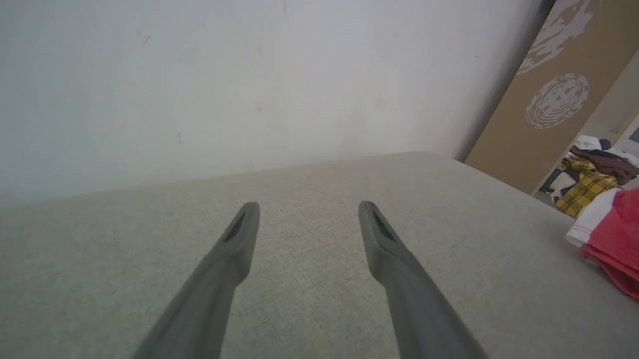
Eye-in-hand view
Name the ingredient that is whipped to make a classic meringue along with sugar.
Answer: egg whites
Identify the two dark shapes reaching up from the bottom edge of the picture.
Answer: They are the two fingers of a gripper.
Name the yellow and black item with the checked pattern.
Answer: a plaid cloth or garment
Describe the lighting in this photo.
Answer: dim and somewhat uneven
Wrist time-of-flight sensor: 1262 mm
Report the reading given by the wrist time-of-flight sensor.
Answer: 1262 mm
Depth reading at the white wall at (x=249, y=75)? Roughly is fine. Don't use digits.
Answer: Thirty-seven centimetres.
